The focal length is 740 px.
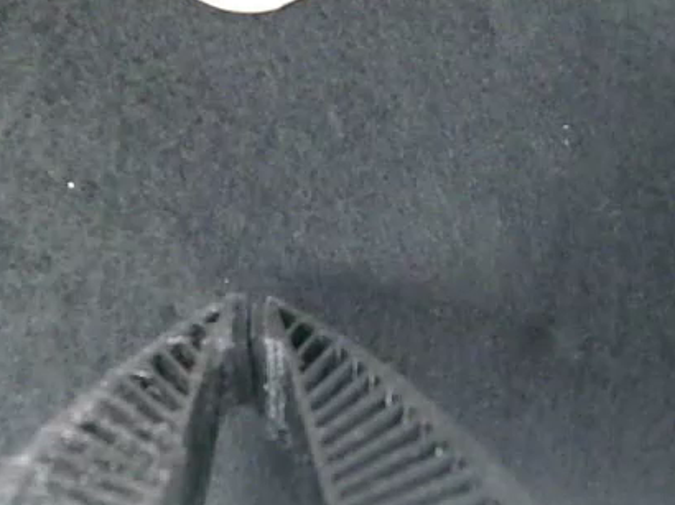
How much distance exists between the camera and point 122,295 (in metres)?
0.16

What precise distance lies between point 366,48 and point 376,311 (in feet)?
0.20

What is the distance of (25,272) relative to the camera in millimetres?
155

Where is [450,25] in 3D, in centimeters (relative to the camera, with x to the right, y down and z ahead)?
(2.6, -5.3, 17.1)

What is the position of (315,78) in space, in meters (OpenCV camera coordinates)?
(-0.005, -0.039, 0.166)

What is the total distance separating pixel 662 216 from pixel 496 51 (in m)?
0.05

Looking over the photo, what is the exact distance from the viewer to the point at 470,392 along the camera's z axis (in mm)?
164

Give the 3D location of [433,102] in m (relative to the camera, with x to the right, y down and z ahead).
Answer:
(0.022, -0.034, 0.169)

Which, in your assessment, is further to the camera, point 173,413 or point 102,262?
point 102,262

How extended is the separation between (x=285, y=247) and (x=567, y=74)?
78 millimetres

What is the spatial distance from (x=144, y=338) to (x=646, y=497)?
11.5 centimetres

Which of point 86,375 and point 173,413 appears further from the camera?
point 86,375

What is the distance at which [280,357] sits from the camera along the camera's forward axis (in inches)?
4.79

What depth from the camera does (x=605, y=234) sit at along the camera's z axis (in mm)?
171

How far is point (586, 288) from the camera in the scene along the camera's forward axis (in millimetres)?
170

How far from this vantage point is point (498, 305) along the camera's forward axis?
0.17 metres

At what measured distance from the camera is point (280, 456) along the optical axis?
0.509 feet

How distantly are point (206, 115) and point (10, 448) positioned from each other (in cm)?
8.0

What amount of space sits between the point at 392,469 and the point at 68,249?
0.306 ft

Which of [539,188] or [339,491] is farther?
[539,188]

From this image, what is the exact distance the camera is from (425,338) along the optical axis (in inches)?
6.45
